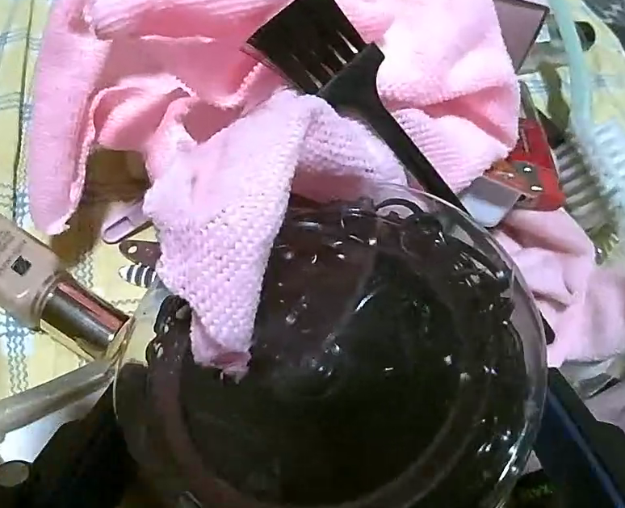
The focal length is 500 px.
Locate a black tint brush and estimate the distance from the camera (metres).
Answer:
[335,70], 0.113 metres

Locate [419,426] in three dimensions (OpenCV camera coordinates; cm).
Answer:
(1.8, 3.0, 8.2)

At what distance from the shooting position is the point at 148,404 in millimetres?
88

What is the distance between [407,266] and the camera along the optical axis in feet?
0.304

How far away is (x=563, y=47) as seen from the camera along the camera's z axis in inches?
9.89

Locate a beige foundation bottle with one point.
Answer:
[37,280]

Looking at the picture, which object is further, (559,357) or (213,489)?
(559,357)

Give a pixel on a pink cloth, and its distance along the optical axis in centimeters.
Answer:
[262,70], 11.0 centimeters

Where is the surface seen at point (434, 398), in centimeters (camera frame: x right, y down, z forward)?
(2.1, 2.6, 8.3)

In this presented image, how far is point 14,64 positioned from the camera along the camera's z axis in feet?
0.622

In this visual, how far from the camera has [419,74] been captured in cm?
12.3

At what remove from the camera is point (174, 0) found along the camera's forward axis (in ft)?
0.326

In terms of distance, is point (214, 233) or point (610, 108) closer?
point (214, 233)

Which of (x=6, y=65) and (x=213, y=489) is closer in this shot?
(x=213, y=489)

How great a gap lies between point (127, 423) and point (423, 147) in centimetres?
9.8

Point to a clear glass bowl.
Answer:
(329, 361)

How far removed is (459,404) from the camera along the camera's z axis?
8.3 cm

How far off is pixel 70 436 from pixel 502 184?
0.455ft

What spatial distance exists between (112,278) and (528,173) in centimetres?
15.3

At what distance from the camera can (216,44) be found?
0.106 meters
